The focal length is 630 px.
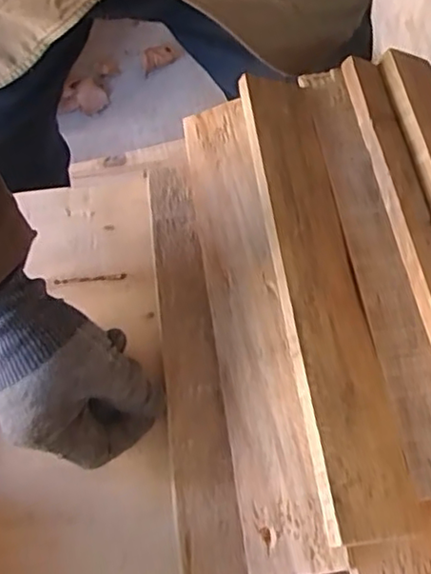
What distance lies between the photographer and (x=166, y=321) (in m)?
0.48

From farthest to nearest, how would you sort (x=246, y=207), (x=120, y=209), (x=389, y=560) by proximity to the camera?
(x=120, y=209) → (x=246, y=207) → (x=389, y=560)

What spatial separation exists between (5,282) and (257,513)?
214mm

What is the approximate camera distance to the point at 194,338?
1.542ft

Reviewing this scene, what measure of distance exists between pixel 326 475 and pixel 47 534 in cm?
19.7

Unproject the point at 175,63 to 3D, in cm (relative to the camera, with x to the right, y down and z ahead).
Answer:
(-9.5, -52.9, 143.8)

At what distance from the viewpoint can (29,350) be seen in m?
0.41

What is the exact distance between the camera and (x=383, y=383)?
42.8cm

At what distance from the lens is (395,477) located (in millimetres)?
396

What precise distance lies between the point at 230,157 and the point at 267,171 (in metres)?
0.05

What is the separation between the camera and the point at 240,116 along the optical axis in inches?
20.34

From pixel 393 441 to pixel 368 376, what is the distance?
4.2 cm

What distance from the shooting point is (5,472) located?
467 millimetres

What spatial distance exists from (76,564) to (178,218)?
25.4 centimetres

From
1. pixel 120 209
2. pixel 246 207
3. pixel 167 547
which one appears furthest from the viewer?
pixel 120 209

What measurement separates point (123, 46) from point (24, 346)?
1.21 metres

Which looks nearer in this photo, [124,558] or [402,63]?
[124,558]

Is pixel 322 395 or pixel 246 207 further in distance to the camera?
pixel 246 207

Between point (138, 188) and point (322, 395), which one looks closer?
point (322, 395)

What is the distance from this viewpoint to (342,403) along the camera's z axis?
40.8 centimetres

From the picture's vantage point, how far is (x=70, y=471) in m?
0.47

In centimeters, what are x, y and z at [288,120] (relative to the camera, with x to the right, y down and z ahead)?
(6.1, -13.9, 51.1)

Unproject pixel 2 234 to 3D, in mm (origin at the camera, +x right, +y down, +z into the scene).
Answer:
(-138, -35, 411)
